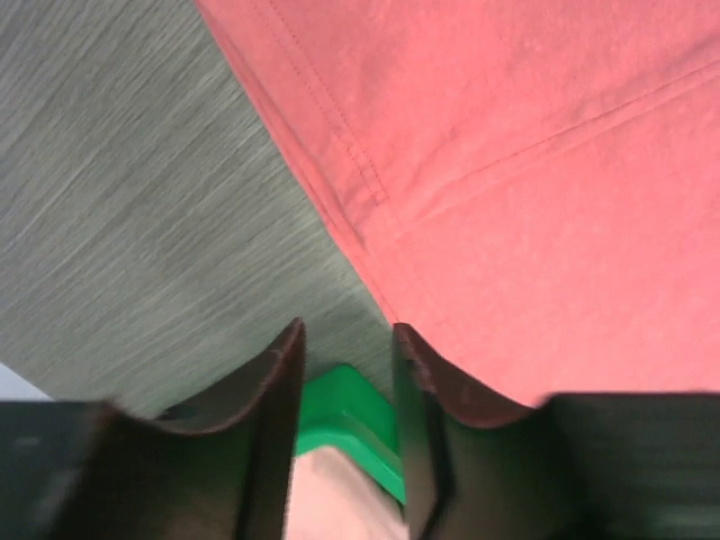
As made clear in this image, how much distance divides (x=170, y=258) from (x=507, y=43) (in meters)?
0.188

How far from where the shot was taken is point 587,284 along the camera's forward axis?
21.7cm

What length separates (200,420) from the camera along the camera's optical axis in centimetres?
6.8

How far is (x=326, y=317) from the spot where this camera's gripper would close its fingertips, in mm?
95

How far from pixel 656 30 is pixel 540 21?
0.042 meters

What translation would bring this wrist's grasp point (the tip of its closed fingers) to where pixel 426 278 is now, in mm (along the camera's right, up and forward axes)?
(37, 15, 75)

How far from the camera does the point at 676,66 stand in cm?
16.6

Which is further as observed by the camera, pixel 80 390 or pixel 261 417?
pixel 80 390

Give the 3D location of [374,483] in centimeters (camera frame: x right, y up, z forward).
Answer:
(0.7, -11.4, 23.7)

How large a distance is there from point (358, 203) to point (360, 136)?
3.0 centimetres

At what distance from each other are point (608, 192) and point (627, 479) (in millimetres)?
193

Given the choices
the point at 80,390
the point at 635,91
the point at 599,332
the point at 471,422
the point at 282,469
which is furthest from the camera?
the point at 80,390

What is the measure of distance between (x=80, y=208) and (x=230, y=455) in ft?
0.699

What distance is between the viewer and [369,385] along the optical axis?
0.853ft

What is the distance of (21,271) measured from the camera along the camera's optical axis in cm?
24.6

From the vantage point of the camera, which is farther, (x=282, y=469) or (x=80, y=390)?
(x=80, y=390)

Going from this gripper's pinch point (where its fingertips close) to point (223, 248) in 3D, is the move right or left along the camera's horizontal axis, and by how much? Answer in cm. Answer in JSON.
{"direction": "left", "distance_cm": 6.7}

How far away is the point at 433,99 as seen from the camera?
18.0 cm

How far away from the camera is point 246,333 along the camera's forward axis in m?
0.254

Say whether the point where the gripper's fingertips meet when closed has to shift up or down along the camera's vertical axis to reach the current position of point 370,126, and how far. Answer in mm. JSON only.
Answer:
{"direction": "up", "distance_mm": 80}

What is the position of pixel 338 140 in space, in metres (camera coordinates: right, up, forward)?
(-0.010, 0.057, 0.192)

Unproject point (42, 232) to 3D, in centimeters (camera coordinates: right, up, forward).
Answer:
(-16.9, 2.1, 23.1)

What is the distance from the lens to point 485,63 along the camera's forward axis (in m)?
0.171

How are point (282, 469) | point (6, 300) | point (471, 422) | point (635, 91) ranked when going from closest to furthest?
1. point (471, 422)
2. point (282, 469)
3. point (635, 91)
4. point (6, 300)

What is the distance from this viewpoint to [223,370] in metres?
0.271

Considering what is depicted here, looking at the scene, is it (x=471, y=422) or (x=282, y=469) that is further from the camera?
(x=282, y=469)

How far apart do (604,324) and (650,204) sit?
0.220 feet
